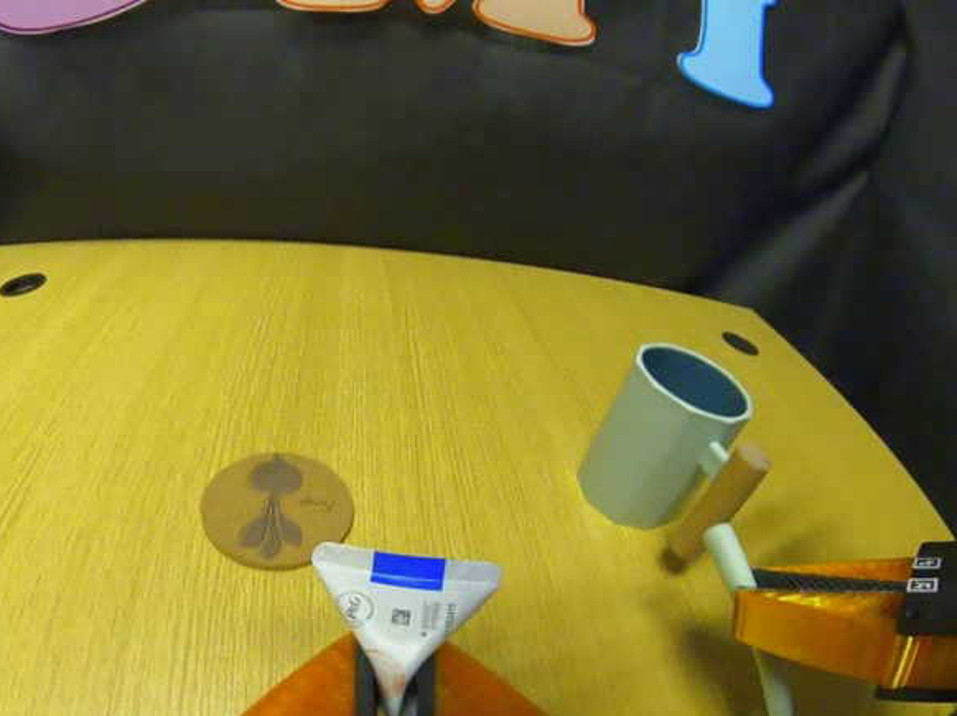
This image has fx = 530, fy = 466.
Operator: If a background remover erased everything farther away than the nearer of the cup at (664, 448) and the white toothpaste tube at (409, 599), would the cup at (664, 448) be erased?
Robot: Yes.
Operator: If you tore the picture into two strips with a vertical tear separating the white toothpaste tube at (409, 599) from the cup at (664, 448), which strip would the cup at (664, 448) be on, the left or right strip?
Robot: Right.
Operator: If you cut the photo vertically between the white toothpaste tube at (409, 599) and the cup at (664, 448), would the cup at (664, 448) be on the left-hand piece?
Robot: No.
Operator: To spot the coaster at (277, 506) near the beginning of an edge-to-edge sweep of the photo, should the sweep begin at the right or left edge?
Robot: Left.
